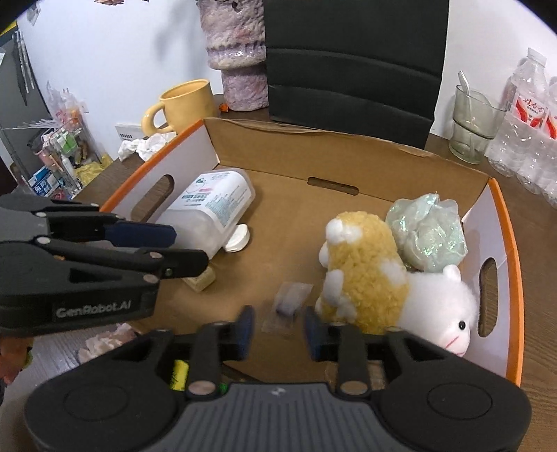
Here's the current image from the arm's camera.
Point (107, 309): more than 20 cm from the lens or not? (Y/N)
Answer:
N
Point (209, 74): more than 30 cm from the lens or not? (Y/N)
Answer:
Y
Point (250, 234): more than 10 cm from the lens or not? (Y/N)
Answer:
Y
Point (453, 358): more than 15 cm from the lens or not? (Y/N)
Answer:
N
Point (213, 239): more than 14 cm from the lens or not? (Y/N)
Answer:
Y
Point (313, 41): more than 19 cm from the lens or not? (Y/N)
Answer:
Y
